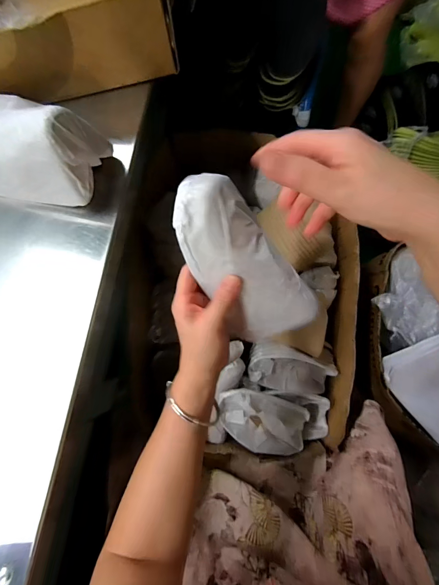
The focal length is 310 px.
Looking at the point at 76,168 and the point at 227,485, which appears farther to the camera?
the point at 227,485

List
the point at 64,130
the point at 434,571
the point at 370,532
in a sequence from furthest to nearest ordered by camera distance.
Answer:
the point at 434,571 → the point at 370,532 → the point at 64,130

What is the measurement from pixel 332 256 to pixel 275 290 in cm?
38.5

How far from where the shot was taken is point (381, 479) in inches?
19.63

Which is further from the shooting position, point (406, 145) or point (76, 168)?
point (406, 145)

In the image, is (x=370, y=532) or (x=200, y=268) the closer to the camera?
(x=200, y=268)

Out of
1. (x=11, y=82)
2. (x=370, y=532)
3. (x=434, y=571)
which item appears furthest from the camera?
(x=434, y=571)

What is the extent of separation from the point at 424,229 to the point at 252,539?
602mm

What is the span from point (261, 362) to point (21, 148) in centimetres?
49.6

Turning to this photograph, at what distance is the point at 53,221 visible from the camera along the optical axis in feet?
1.200

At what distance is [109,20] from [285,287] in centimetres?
32.8

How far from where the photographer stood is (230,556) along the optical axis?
0.524 meters

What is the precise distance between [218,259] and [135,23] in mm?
261

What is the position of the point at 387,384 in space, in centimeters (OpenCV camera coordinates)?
(32.0, 17.4, 58.6)

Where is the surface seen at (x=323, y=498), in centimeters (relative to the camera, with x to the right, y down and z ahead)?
(18.2, 36.0, 53.8)

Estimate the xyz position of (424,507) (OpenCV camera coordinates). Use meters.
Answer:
(0.459, 0.481, 0.690)

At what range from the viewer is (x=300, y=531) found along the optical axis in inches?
20.60

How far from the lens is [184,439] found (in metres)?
0.326

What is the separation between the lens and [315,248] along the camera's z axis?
1.856 feet

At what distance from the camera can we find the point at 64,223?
36.7cm

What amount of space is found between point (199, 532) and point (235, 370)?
10.85 inches

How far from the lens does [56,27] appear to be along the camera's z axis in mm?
312

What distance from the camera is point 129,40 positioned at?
33.6 centimetres
